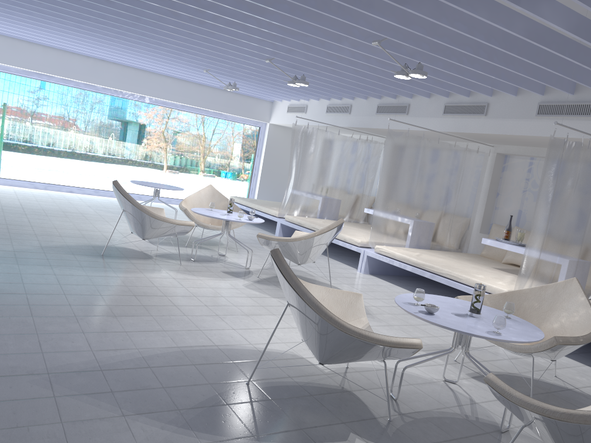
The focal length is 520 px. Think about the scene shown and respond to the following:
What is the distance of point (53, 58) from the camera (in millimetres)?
8845

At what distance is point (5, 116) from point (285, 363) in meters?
9.42

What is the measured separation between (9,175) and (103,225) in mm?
4907

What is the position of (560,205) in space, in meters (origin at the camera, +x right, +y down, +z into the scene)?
(2.48, -0.15, 4.87)

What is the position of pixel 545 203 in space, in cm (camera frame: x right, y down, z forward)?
(227, -17, 473)

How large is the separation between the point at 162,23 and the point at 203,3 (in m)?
1.05

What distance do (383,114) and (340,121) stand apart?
1.13 metres

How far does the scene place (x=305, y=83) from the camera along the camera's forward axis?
6.63 meters

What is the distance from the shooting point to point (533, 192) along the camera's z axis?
7.15 meters

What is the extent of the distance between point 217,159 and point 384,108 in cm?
561

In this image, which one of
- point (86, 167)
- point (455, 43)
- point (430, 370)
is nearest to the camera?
point (430, 370)

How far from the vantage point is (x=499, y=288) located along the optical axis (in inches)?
196

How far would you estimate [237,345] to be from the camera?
3.35m

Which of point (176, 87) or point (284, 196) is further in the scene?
point (176, 87)

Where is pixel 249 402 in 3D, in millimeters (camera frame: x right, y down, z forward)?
(-231, 906, 2605)

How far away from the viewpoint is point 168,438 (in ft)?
7.08

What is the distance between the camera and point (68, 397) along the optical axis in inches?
92.4

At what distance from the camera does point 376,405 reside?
282 cm

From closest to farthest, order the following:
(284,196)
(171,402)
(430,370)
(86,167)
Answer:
1. (171,402)
2. (430,370)
3. (284,196)
4. (86,167)

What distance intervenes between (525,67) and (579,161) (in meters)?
1.05

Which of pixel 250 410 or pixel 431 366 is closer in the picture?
pixel 250 410

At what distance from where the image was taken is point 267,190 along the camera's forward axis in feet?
37.6

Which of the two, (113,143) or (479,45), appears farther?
(113,143)
